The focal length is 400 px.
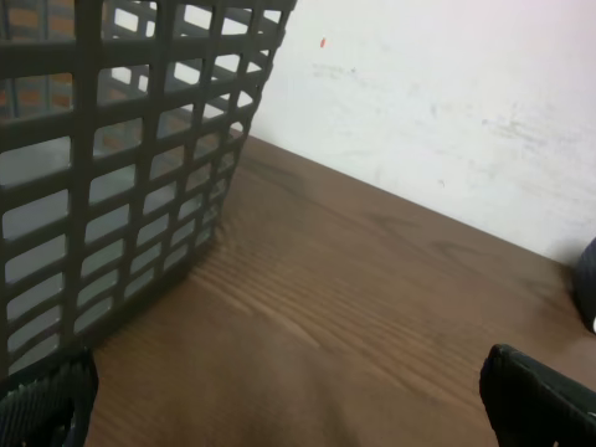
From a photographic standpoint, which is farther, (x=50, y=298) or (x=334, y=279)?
(x=334, y=279)

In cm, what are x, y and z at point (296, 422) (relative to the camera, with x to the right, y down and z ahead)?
(-0.1, 13.2, 26.5)

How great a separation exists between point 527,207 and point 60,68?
58.9cm

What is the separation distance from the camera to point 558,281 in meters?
0.530

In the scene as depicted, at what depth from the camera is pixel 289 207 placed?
49.4cm

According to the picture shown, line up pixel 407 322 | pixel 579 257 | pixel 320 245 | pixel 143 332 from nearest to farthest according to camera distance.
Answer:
pixel 143 332
pixel 407 322
pixel 320 245
pixel 579 257

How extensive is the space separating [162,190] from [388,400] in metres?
0.221

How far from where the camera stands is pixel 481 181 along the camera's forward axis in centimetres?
57.0

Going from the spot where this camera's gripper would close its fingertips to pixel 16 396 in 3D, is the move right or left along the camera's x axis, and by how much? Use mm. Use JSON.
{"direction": "left", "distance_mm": 45}

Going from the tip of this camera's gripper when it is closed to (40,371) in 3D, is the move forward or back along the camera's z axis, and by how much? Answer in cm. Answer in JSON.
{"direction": "back", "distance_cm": 2.1}

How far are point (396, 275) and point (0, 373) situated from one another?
0.356 m

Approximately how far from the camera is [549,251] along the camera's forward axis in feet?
1.894

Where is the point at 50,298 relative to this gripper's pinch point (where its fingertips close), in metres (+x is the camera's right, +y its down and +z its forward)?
(-0.110, 0.001, 0.086)

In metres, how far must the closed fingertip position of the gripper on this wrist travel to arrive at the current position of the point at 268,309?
0.251

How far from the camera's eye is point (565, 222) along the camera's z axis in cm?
55.5

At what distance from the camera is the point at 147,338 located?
0.284 metres

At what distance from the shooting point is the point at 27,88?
36.6cm

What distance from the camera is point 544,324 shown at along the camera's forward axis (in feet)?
1.444

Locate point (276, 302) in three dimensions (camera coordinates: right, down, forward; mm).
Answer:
(-19, 69, 352)

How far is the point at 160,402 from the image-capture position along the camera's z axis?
0.249 meters

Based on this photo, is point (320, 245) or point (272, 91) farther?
point (272, 91)

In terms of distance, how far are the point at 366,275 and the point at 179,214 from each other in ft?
0.756

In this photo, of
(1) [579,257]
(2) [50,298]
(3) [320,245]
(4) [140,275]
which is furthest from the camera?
(1) [579,257]

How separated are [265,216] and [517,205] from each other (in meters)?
0.358

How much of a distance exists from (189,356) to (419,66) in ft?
1.506

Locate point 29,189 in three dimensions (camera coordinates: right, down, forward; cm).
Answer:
(-9.4, -1.2, 13.7)

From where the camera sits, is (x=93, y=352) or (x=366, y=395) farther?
(x=366, y=395)
